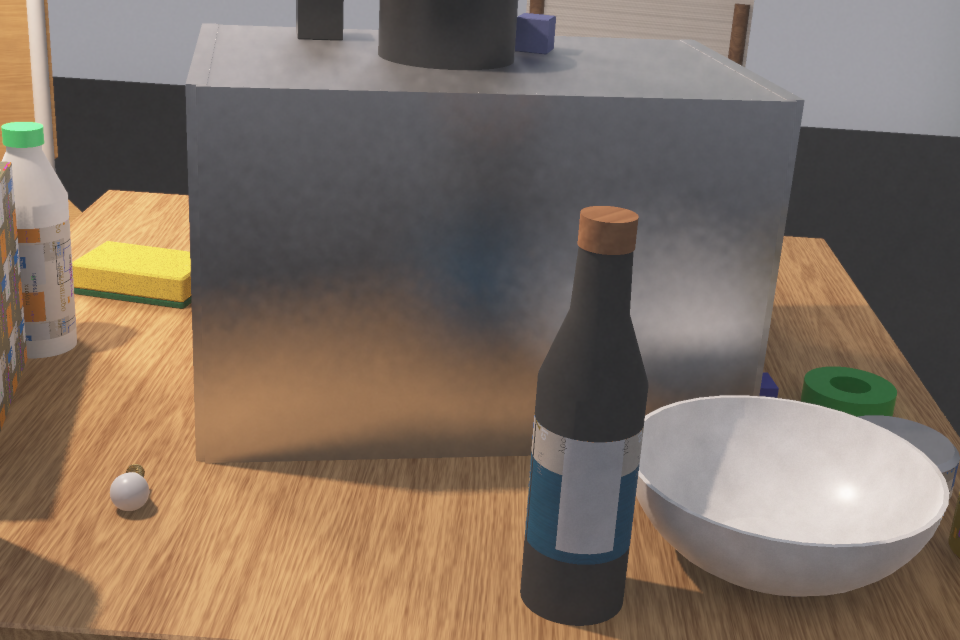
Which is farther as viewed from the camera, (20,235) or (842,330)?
(842,330)

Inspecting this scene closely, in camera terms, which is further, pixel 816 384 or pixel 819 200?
pixel 819 200

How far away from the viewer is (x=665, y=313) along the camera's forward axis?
2.854ft

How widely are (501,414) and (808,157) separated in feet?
13.47

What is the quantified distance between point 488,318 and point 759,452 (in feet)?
0.67

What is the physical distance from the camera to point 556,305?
855 mm

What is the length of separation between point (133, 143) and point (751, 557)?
3972mm

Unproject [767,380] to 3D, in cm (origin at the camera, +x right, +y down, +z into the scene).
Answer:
(22.0, 4.6, 96.9)

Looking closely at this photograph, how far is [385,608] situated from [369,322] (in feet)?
0.67

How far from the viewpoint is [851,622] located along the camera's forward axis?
727 millimetres

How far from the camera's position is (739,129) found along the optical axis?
82.8 cm

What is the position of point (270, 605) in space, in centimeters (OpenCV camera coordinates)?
(-11.7, 16.0, 70.9)

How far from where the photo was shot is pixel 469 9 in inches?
33.38

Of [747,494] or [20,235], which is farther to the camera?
[20,235]

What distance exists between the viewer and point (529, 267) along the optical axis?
841 mm

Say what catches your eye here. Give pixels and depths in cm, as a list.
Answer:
- sponge [135, 274]: 111.1 cm
- bottle [587, 436]: 66.5 cm

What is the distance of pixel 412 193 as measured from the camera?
31.87 inches

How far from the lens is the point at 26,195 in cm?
95.5
